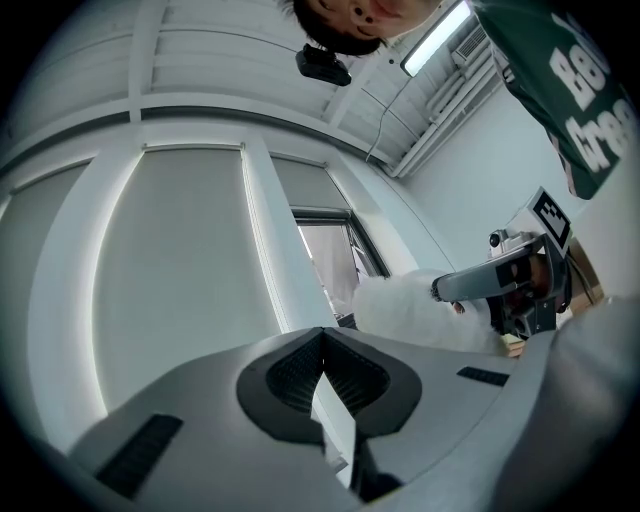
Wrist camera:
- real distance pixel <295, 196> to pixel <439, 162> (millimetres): 2163
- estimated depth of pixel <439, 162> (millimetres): 1587
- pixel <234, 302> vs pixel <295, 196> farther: pixel <295, 196>
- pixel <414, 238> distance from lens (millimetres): 1026
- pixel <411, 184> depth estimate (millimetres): 1930
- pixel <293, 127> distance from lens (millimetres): 1100
